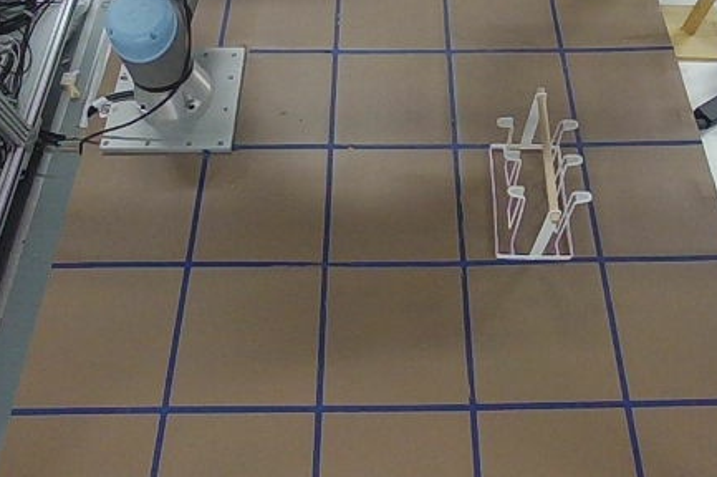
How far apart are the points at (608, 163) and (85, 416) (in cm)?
98.9
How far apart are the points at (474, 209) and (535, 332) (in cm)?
23.9
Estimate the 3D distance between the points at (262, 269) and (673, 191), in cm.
75.7
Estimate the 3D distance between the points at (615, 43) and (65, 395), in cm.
121.8
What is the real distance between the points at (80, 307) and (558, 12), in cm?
111.3
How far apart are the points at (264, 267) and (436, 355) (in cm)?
32.9
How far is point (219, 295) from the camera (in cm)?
103.5
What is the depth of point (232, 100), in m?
1.221
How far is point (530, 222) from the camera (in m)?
1.095
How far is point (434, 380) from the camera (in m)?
0.963
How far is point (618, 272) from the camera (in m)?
1.050
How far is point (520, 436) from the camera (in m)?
0.922
